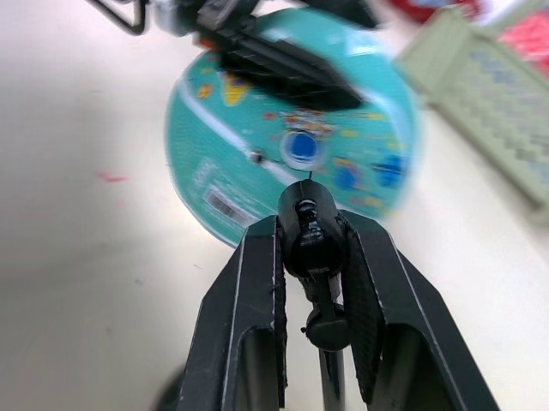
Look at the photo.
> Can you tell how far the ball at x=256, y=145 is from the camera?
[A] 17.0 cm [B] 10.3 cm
A
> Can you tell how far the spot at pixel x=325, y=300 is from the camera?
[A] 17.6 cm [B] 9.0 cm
B
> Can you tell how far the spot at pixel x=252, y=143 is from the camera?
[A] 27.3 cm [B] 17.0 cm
B
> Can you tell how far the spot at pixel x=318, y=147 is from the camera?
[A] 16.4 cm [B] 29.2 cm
A
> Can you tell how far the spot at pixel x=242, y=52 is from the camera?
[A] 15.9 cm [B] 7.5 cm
A
